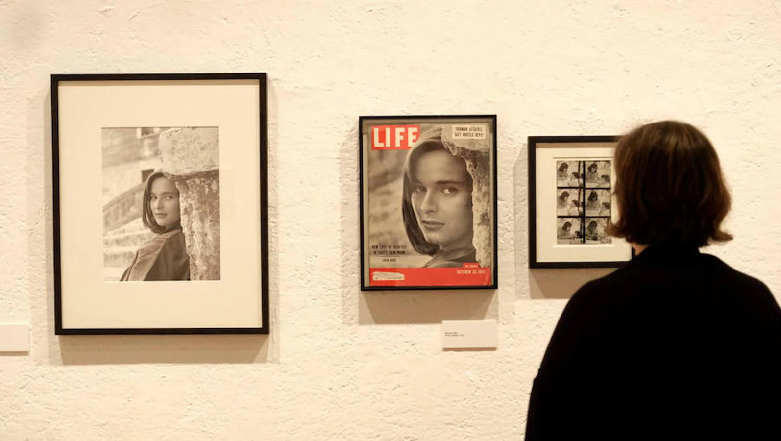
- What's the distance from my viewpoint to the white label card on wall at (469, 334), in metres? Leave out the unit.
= 2.222
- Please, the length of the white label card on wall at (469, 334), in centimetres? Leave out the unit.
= 11.8
